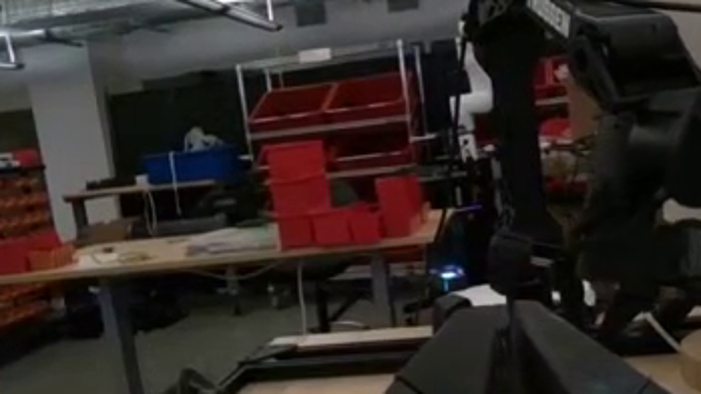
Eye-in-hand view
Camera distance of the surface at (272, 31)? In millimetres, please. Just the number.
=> 5211
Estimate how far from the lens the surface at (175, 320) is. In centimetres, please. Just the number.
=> 402.0
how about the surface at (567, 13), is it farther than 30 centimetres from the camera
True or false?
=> true
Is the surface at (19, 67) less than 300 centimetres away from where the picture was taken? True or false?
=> false
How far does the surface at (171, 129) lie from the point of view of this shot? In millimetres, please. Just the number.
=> 5190
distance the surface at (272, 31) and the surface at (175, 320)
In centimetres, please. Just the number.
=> 237.2
